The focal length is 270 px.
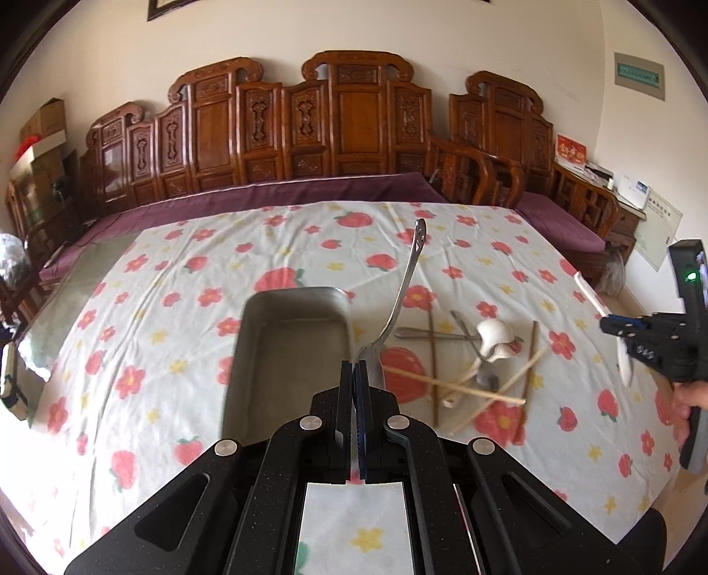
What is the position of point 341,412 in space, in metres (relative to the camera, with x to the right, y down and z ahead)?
(-0.004, 0.038, 0.087)

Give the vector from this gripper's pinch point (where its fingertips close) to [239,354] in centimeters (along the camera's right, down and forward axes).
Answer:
(-11.8, 2.1, 13.1)

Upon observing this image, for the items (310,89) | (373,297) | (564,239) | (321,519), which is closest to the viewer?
(321,519)

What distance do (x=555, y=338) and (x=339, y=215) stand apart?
1.626 feet

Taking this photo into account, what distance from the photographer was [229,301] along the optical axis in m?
0.382

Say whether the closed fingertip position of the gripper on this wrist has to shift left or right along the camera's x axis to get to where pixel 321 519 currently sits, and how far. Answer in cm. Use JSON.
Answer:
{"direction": "left", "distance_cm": 2.7}

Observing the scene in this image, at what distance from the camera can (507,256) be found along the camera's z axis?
0.488 metres

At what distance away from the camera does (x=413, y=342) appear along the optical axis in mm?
332

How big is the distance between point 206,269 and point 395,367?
0.371m

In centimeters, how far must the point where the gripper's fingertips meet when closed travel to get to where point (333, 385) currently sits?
16.7

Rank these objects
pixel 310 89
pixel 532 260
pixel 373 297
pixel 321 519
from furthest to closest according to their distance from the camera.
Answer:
pixel 310 89, pixel 532 260, pixel 373 297, pixel 321 519

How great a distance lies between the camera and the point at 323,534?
6.67 inches

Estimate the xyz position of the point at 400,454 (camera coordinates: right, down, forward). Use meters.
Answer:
(0.014, 0.045, 0.070)

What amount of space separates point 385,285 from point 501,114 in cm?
135.5

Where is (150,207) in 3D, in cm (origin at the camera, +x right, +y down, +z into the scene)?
(-102.2, -47.1, 103.2)

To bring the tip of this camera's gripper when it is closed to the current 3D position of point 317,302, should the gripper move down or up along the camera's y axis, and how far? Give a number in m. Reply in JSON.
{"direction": "up", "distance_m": 0.033}

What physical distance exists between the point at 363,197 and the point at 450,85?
839 millimetres

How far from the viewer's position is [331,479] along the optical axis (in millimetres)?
67

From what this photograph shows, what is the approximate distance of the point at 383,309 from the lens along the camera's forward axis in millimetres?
373

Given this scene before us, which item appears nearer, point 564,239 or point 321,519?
point 321,519

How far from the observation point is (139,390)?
257 mm

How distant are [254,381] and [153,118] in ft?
5.030

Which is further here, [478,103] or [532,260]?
[478,103]

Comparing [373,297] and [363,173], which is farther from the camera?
[363,173]

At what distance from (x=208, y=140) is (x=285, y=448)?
1.429 meters

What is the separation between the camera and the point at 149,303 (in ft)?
1.233

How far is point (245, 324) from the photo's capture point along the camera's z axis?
0.292m
